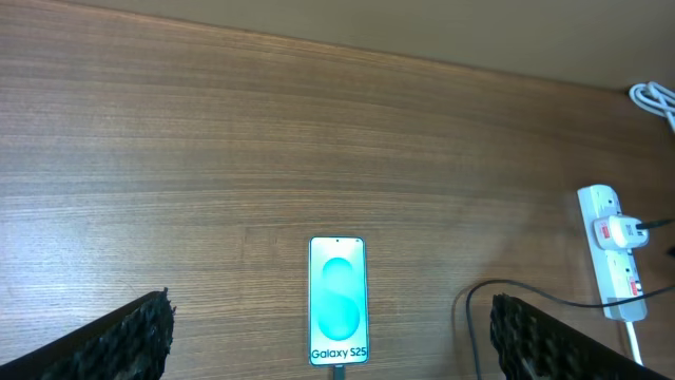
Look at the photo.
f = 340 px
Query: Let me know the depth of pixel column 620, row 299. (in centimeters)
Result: Roughly 49.9 cm.
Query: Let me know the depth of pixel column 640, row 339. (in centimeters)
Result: Roughly 51.4 cm.
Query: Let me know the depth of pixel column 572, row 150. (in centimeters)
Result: Roughly 59.4 cm.
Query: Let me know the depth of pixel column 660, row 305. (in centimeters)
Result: Roughly 54.3 cm.
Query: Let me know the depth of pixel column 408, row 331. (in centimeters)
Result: Roughly 42.5 cm.
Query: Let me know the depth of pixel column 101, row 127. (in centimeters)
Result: Roughly 40.1 cm.
